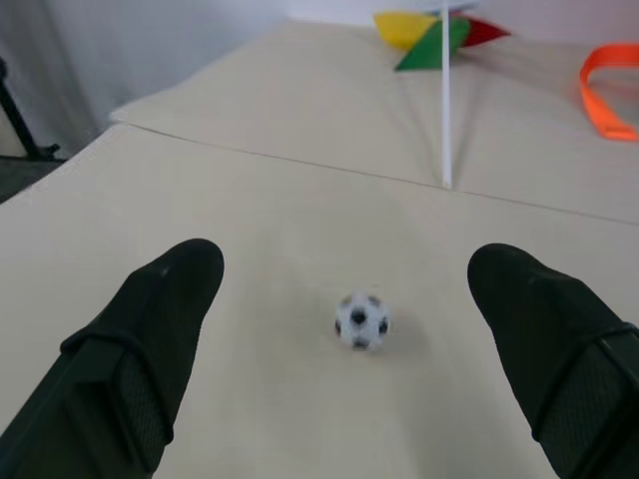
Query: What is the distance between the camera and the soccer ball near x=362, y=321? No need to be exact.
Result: 0.17 meters
